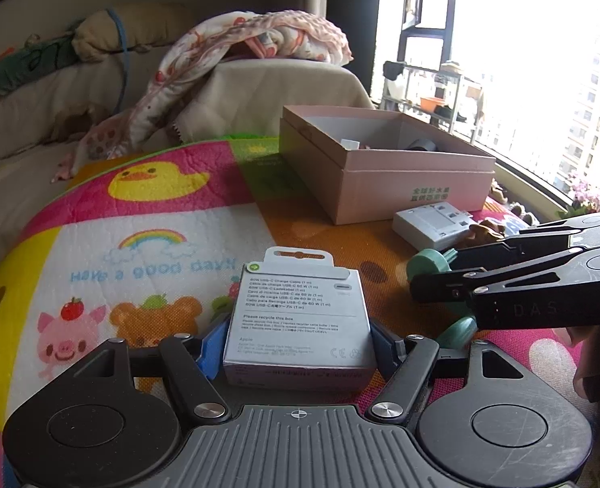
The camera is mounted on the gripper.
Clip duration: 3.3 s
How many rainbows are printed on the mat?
There is one rainbow.
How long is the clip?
3.3 s
What's the straight distance from the surface at (392, 103) over to the open pink cardboard box near (381, 173)?
Approx. 2.792m
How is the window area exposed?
Overexposed and very bright
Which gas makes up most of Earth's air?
Nitrogen
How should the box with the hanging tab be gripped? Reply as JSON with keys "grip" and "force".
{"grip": "opposite sides", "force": "gentle"}
